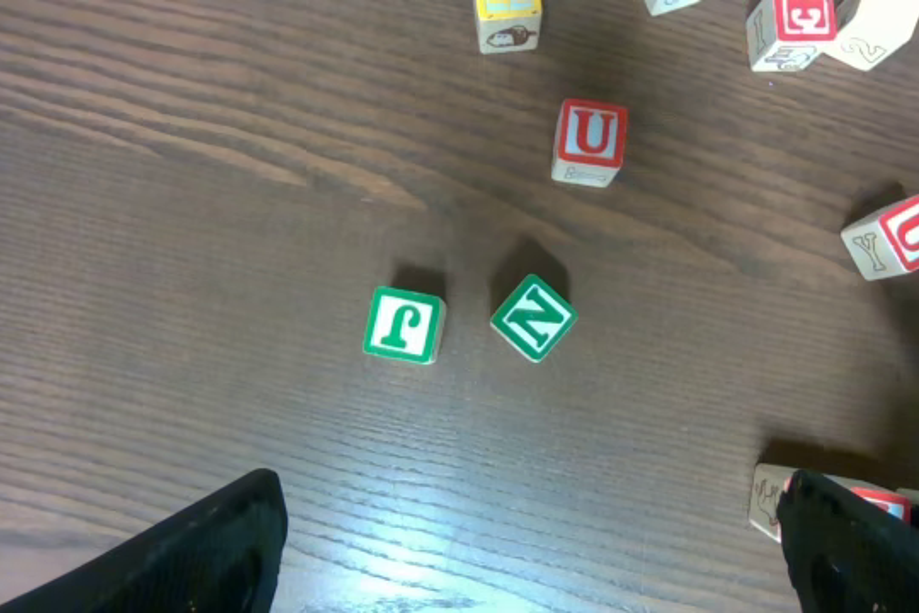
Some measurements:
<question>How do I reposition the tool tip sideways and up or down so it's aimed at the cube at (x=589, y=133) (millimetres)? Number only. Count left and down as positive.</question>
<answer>[-29, -32]</answer>
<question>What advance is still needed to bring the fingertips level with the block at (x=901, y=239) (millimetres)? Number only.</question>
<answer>177</answer>
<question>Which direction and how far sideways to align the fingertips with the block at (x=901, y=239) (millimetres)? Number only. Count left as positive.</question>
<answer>-177</answer>
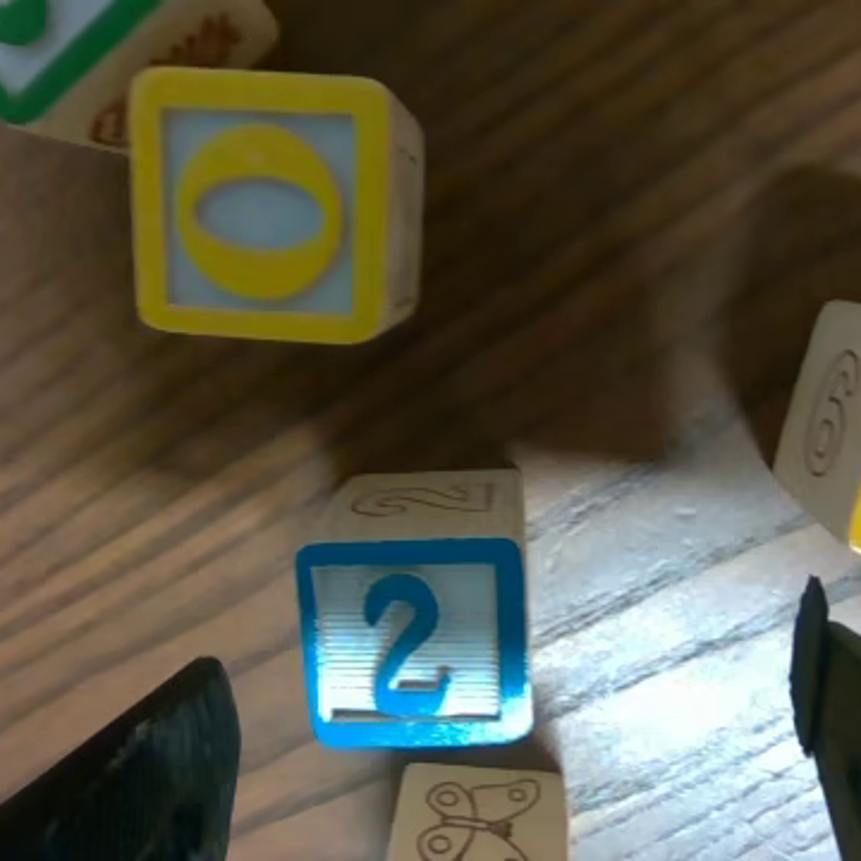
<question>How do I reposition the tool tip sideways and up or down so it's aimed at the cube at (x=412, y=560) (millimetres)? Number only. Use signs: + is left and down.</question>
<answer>[11, -14]</answer>
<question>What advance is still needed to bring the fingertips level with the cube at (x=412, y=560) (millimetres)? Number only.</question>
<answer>11</answer>
